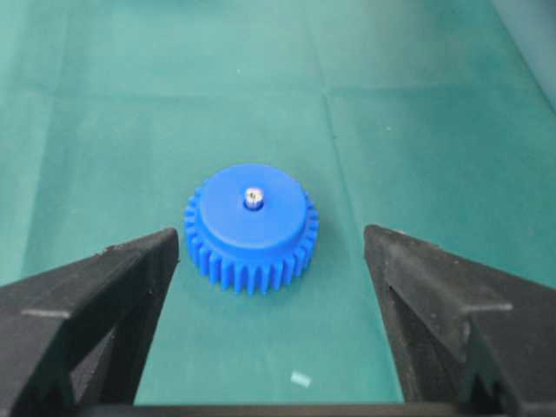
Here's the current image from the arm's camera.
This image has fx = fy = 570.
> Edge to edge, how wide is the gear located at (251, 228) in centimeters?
8.8 cm.
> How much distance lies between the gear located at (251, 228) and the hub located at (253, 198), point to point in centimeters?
2.1 cm.
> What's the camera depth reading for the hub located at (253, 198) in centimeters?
36.4 cm.
